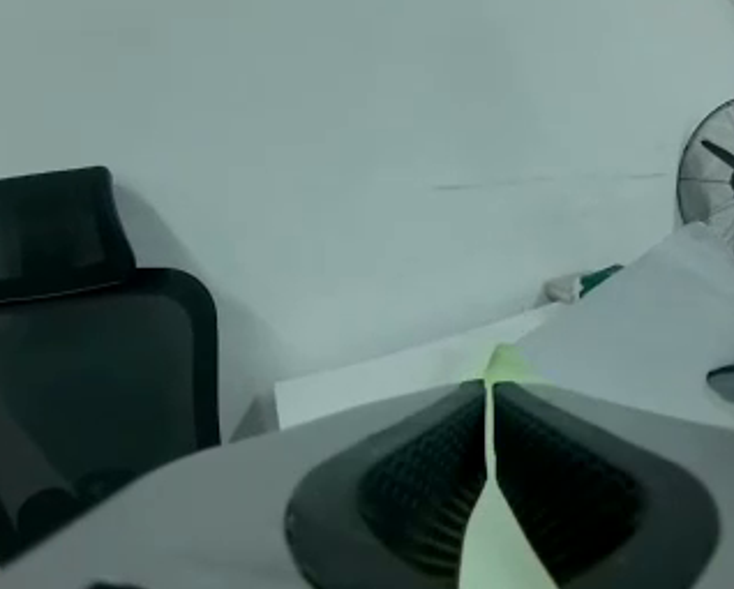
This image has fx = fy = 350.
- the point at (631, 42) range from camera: 67.7 cm
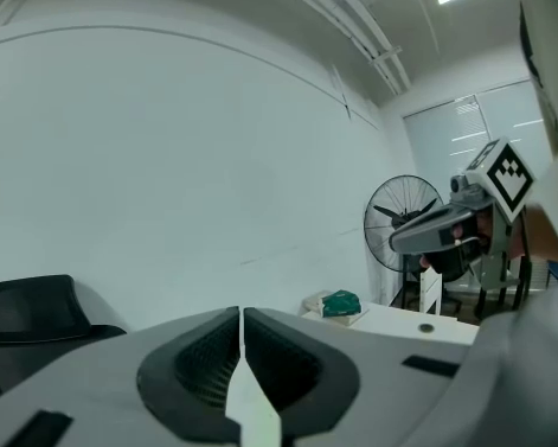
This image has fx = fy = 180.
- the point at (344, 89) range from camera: 157.5 cm
